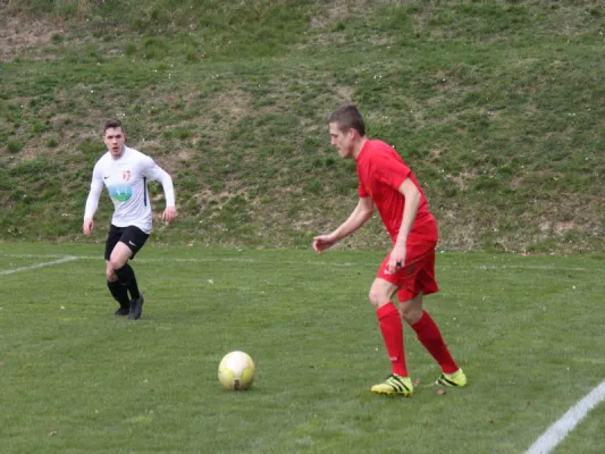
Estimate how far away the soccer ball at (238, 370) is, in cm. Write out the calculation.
Edge pixels: (236, 350), (236, 390)
Real size ≈ 29.7 cm
Size in the image = 390 - 350 = 40 px
Focal length ≈ 2150 px
Depth = focal length * real size / size in the image = 2150 * 29.7 / 40 = 1596.4 cm
